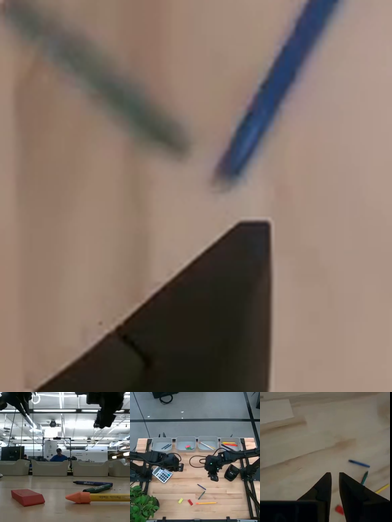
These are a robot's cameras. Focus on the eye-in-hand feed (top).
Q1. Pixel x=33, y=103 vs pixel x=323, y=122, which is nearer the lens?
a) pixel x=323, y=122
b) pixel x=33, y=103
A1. a)

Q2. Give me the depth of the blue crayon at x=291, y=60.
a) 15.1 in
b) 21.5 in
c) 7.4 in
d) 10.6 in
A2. d)

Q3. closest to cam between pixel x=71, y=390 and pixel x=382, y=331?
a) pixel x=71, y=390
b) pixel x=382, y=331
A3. a)

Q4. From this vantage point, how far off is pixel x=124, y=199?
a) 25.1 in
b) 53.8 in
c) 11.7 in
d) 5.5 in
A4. c)

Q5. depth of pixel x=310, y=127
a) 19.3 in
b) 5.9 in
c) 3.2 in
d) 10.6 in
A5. d)

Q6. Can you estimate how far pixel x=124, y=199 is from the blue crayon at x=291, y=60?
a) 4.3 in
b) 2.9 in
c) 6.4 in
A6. b)

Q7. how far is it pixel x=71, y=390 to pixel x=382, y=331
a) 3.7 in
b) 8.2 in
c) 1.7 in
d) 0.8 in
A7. b)

